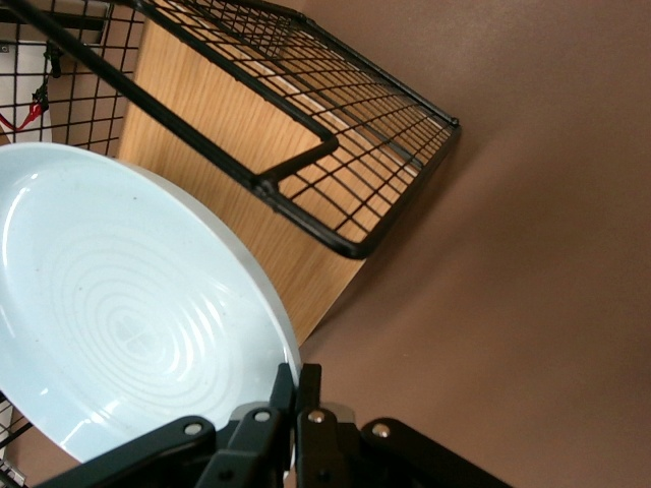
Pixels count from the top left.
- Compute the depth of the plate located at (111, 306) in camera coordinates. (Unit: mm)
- 191 mm.
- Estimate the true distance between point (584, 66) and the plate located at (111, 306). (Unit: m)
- 0.323 m.
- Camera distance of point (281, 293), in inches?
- 8.8 in.
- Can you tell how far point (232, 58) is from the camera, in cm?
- 15.5 cm.
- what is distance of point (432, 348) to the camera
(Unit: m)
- 0.397 m.
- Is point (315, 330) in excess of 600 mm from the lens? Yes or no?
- No.
